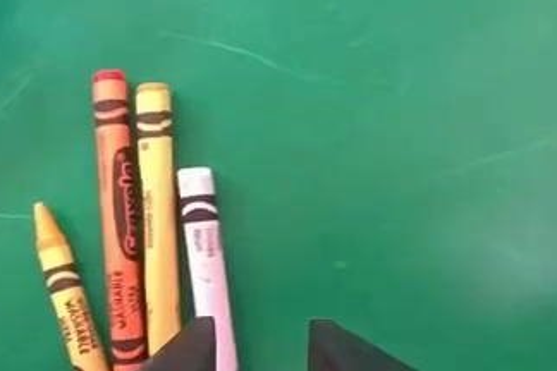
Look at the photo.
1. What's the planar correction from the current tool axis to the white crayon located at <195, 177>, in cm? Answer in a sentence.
The in-plane displacement from the gripper axis to the white crayon located at <195, 177> amounts to 1.5 cm to the left and 2.4 cm up.
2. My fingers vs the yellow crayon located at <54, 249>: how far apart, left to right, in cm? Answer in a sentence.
The lateral offset of the yellow crayon located at <54, 249> from the gripper fingertips is 5.3 cm to the left.
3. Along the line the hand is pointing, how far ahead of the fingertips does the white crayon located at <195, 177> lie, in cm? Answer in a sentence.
Projected onto the approach axis, the distance from the fingertips to the white crayon located at <195, 177> comes to 3.8 cm.
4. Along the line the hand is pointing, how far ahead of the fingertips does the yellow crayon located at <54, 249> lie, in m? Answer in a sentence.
The remaining forward travel before the fingers are even with the yellow crayon located at <54, 249> is 0.043 m.
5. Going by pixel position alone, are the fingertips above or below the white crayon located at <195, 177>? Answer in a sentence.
The fingertips appear below the white crayon located at <195, 177> in the frame.
